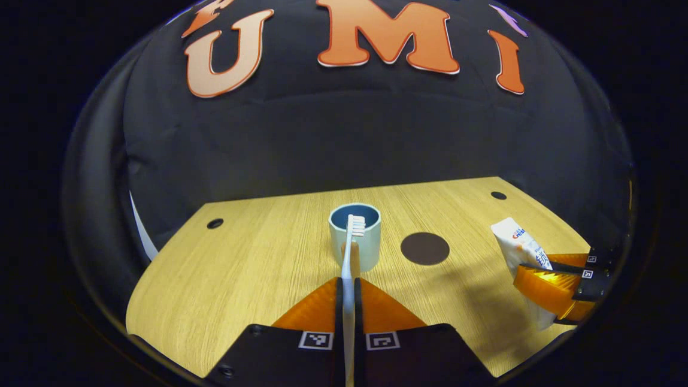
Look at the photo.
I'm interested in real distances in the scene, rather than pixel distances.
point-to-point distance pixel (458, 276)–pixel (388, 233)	16.8 centimetres
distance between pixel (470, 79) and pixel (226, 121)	70.1 centimetres
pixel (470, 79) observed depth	36.1 centimetres
